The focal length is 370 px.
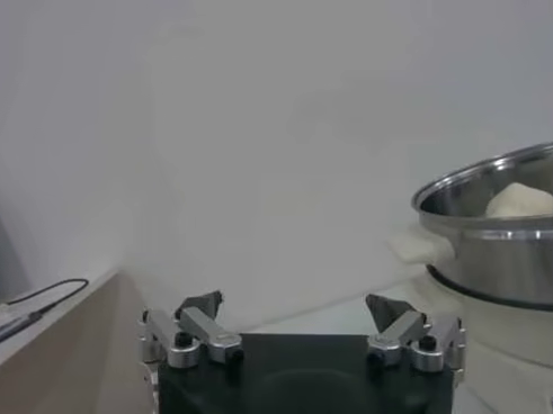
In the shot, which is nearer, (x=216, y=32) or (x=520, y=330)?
(x=520, y=330)

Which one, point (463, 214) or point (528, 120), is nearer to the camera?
point (463, 214)

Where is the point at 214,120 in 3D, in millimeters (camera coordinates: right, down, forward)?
(-113, -157, 677)

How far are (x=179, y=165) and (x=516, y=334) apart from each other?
22.63 inches

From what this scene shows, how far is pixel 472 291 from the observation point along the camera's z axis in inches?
12.71

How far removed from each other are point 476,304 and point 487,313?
0.010 m

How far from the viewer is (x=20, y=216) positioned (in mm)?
728

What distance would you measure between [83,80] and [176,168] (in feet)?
0.765

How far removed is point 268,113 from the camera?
0.667 meters

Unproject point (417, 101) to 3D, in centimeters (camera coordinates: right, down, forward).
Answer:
(24.6, -18.4, 64.3)

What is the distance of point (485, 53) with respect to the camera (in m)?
0.621

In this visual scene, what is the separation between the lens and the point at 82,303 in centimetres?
74.2

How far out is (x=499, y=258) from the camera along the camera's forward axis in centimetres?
28.6

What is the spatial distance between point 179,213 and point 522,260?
22.40 inches

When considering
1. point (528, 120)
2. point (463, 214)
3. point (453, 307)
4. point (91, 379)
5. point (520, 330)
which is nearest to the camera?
point (520, 330)

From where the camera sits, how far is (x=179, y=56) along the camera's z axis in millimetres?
665

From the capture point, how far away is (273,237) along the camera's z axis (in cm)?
70.0

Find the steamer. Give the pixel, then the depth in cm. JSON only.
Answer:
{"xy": [550, 253], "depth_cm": 25.6}
